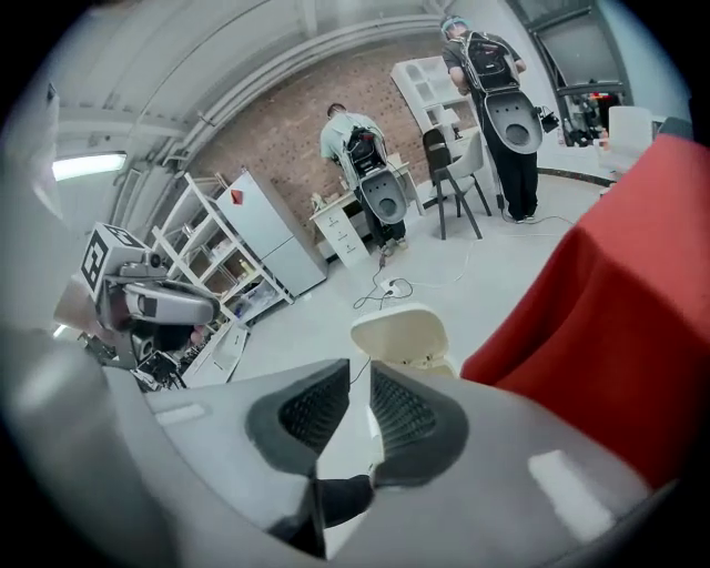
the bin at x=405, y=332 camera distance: 31 centimetres
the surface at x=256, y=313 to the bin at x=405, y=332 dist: 239 centimetres
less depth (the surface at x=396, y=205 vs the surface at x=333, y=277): The surface at x=396, y=205
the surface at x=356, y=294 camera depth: 153 centimetres
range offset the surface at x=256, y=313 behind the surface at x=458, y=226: 61 centimetres
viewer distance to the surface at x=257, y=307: 210 centimetres
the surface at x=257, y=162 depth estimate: 175 centimetres
